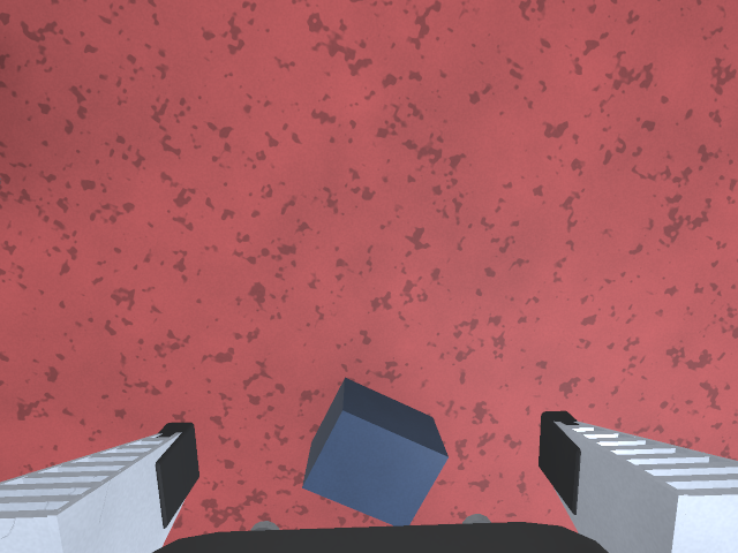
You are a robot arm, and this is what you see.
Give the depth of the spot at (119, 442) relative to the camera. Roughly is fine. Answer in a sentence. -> The z-distance from the camera to the spot at (119, 442) is 0.13 m.
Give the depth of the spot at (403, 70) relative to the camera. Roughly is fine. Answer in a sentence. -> The z-distance from the camera to the spot at (403, 70) is 0.11 m.
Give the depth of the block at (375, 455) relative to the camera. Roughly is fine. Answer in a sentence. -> The z-distance from the camera to the block at (375, 455) is 0.11 m.
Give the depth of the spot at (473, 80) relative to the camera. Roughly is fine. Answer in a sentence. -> The z-distance from the camera to the spot at (473, 80) is 0.11 m.
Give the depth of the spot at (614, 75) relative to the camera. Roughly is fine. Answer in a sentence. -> The z-distance from the camera to the spot at (614, 75) is 0.11 m.
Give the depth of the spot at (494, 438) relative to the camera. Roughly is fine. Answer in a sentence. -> The z-distance from the camera to the spot at (494, 438) is 0.13 m.
